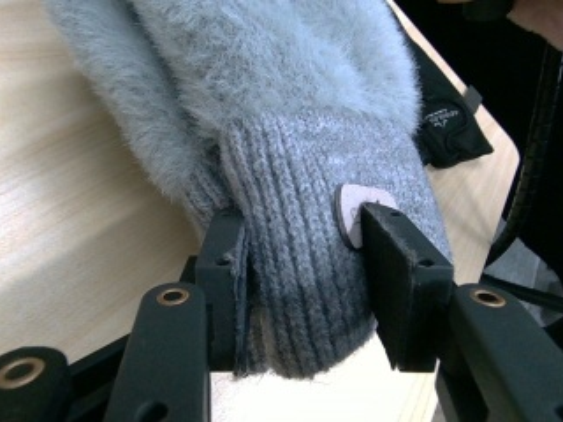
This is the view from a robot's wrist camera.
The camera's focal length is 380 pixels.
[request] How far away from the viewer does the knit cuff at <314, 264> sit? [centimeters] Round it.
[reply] It's 9 cm away.
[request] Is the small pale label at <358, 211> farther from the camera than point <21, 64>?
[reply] no
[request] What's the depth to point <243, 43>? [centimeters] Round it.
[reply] I'd say 11 cm.
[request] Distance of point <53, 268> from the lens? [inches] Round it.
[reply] Depth: 5 in.
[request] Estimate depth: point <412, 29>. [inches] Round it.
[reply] Maybe 16 in.
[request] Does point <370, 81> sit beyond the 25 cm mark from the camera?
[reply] no
